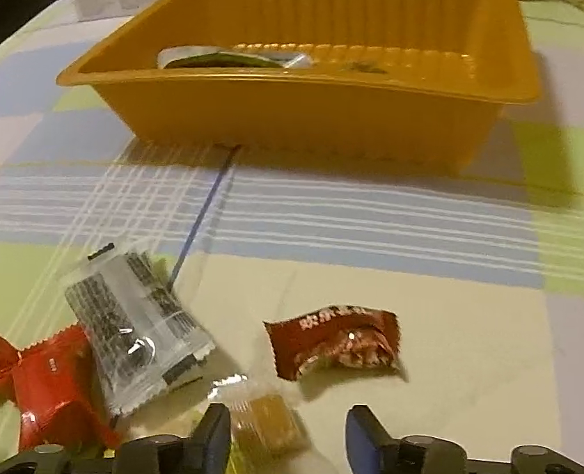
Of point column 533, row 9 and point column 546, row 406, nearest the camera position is point column 546, row 406.
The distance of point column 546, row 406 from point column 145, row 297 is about 16.6 cm.
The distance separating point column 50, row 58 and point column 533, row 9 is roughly 50.9 cm.
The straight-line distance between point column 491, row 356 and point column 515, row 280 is 4.4 cm.
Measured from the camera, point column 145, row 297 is 20.7 cm away.
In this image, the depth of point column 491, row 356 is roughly 19.3 cm.
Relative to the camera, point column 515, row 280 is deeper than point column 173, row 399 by 2.9 cm.
